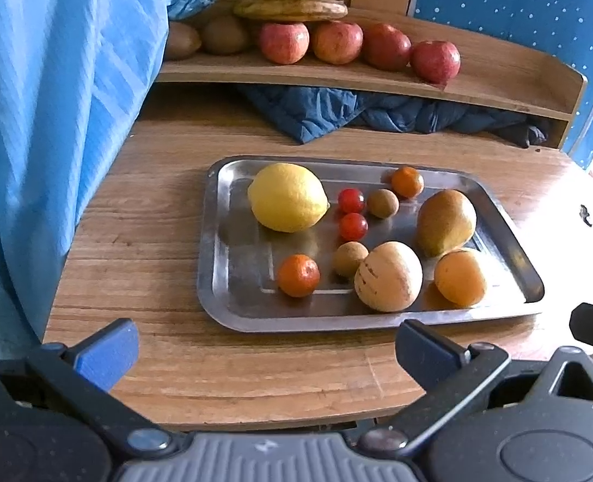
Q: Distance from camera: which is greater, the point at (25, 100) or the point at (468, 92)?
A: The point at (468, 92) is further.
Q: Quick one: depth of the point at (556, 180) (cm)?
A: Its depth is about 50.0 centimeters.
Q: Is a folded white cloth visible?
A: No
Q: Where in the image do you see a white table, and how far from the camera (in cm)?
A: I'd need a view that shows the white table, and this one doesn't.
